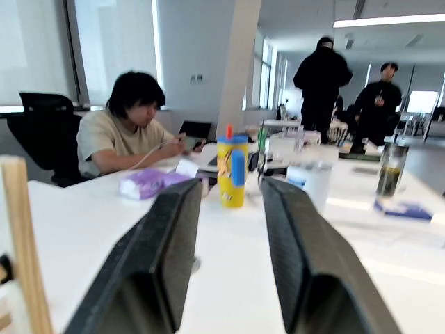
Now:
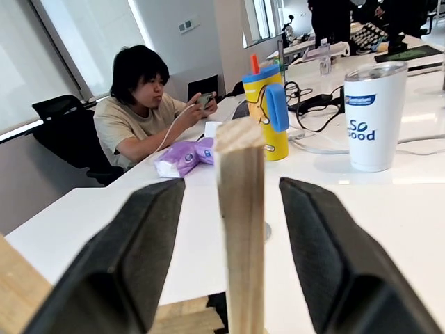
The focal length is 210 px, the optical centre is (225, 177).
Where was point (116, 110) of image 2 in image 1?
[105, 121]
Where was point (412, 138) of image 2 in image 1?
[337, 225]
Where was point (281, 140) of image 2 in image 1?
[238, 193]
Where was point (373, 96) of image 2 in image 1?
[304, 182]
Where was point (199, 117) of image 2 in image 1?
[179, 152]
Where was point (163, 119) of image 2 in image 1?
[148, 141]
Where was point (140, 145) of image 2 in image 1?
[115, 159]
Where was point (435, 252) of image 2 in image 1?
hidden
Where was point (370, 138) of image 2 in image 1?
hidden
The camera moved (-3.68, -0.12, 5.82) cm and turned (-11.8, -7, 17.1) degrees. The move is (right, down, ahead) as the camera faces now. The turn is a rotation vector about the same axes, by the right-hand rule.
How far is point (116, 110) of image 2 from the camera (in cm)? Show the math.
Match in image 1: (105, 121)
Lens distortion: small
Without the rotation = (105, 121) rotated by (11.8, 7, -17.1) degrees = (114, 113)
Disparity in y = 113 - 110 = 3 px, too small to triangulate
Depth by eye: about 94.2 cm
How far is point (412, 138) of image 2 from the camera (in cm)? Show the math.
Match in image 1: (337, 225)
Lens distortion: small
Without the rotation = (337, 225) rotated by (11.8, 7, -17.1) degrees = (374, 142)
Disparity in x = 374 - 412 = -38 px
Pixels from centre = 374 - 225 = 149 px
Depth = (focal length * move right - pixels from centre * move ahead) / disparity = (210 * (-3.68) - 149 * 5.82) / (-38) = (-772.8 - 867.18) / (-38) = -1639.98 / (-38) = 43.2 cm
